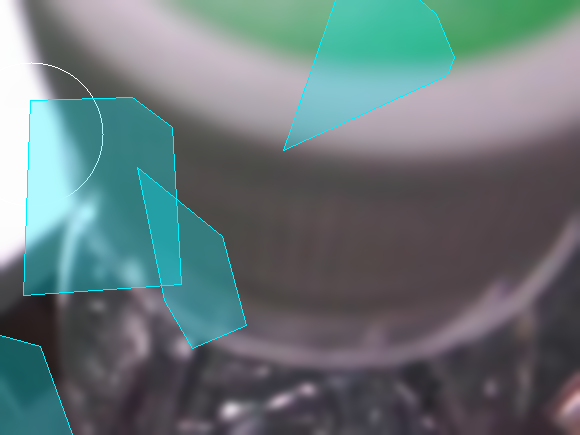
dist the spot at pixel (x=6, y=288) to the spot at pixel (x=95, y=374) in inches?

5 inches

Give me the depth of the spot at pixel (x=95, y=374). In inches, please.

4 inches

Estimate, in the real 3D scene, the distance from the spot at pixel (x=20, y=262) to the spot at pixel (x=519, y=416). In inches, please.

6 inches

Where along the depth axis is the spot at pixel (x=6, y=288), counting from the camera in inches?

8 inches

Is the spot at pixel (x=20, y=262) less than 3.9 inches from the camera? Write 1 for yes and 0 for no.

0

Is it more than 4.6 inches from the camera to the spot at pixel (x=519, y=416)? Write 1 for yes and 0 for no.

0

